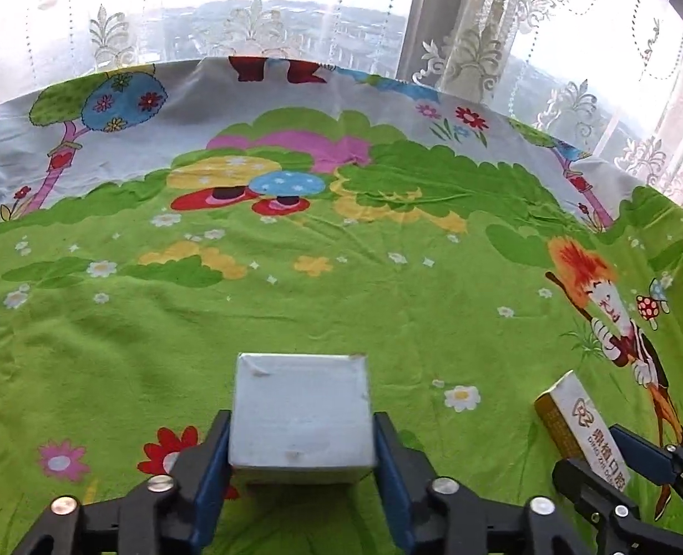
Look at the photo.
Input: Which has the larger distance to the camera, pixel (520, 75) or the point @ (579, 423)? Answer in JSON.
Output: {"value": "pixel (520, 75)"}
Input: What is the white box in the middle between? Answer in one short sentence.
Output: It is between the two jaws of the gripper.
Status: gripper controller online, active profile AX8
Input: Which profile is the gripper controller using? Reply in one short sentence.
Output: The active profile is AX8.
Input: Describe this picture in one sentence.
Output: A black and blue gripper is around a white box above a green cartoon-print cloth, with another small box and part of a second gripper at the right and lace curtains behind.
Input: delta depth pixel (395, 412) vs the white cube box @ (302, 418) (cm)? Answer in JSON.
Output: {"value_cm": 4.5}
Input: Checking: how far is the point @ (579, 423) from the green cartoon tablecloth @ (141, 323) (cm)? Answer in JSON.
Output: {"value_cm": 23.0}
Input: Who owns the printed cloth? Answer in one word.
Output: Unknown
